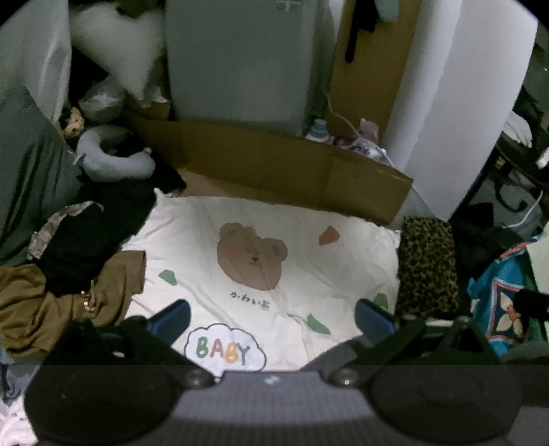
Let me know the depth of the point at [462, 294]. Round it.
approx. 23 in
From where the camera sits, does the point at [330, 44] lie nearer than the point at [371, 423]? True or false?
false
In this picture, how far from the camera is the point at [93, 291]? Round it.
approx. 20 in
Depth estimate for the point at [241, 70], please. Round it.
approx. 24 in
